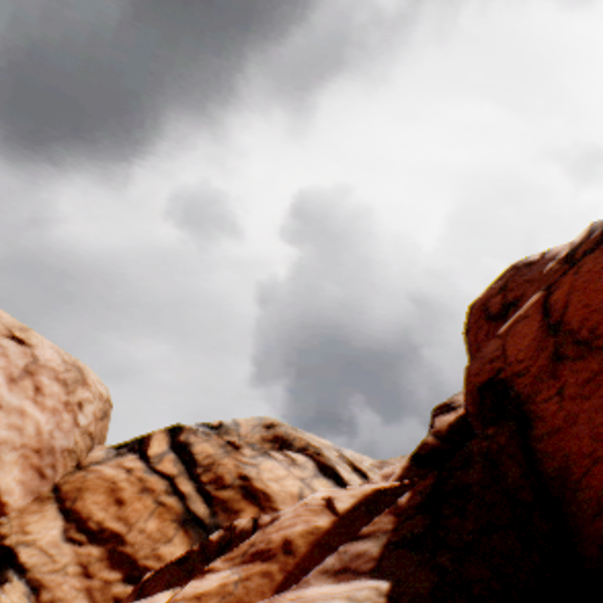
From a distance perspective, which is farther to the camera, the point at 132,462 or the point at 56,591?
the point at 132,462

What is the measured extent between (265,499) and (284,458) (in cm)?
459

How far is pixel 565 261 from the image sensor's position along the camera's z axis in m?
16.6

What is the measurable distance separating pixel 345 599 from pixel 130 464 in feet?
101

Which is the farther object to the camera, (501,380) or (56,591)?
(56,591)

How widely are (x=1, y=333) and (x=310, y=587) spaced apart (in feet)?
103

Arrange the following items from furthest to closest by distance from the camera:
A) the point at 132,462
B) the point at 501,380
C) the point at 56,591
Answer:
the point at 132,462 > the point at 56,591 > the point at 501,380

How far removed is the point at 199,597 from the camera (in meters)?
13.4

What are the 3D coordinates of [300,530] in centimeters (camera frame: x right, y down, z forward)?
(-18, 489, 1493)

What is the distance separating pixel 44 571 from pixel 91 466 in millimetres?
7758

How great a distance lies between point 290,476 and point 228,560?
2294 cm

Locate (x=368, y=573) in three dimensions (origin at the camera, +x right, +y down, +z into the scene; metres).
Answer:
(0.90, 4.13, 10.86)

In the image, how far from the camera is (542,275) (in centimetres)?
1716

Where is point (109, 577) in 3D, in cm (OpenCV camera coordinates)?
(-906, 1262, 3056)

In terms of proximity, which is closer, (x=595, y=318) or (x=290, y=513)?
(x=595, y=318)

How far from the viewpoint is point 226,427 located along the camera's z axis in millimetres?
46943

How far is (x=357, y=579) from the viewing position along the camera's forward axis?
10.8m

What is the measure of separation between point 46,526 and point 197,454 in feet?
30.2

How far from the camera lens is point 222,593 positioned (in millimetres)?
13296

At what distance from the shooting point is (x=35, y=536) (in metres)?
31.6

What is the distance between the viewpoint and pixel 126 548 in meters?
31.9

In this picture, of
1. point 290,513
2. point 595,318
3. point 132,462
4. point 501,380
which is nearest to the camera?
point 595,318

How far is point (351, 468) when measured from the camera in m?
44.5
